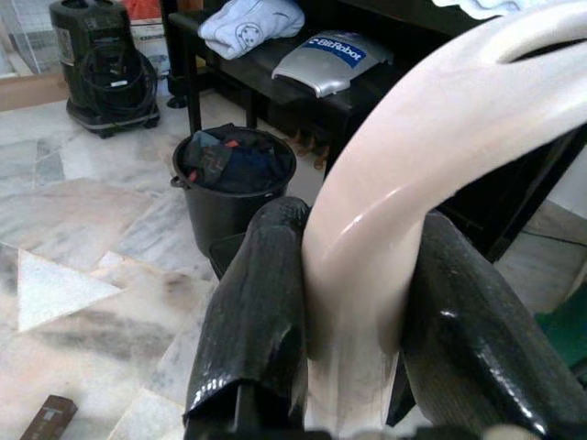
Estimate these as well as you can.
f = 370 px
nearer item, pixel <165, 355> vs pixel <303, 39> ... pixel <165, 355>
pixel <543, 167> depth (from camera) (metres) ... 0.785
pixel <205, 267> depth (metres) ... 0.994
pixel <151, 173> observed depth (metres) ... 1.260
